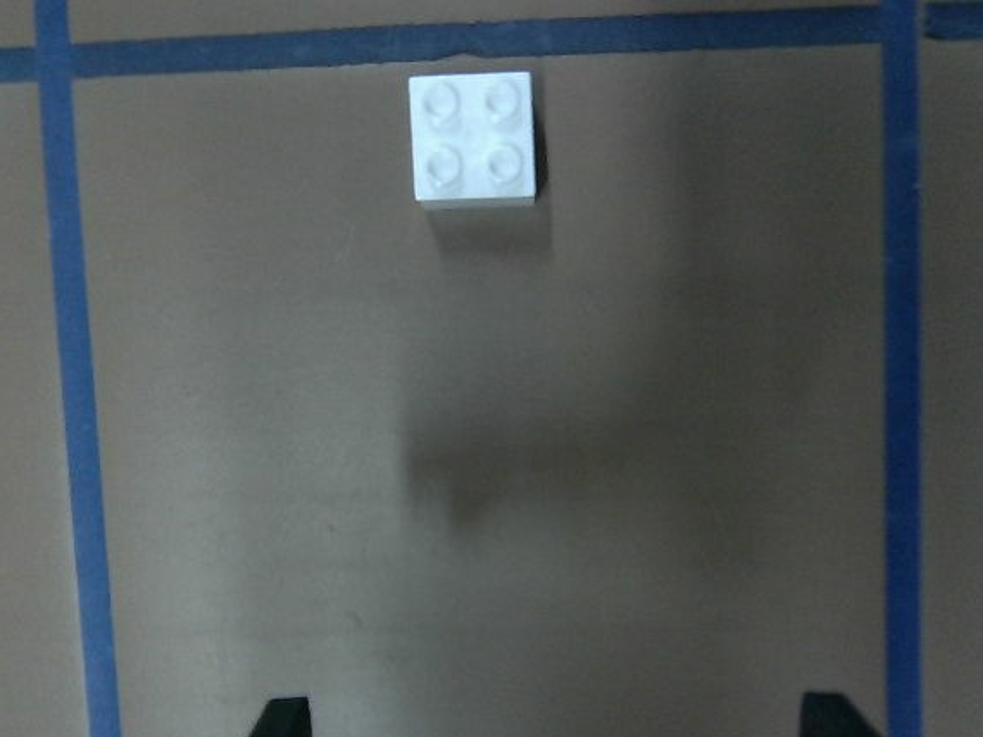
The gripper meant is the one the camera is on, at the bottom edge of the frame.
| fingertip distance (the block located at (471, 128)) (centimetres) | 14 |
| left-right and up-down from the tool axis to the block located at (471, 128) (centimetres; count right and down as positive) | [-2, -13] |
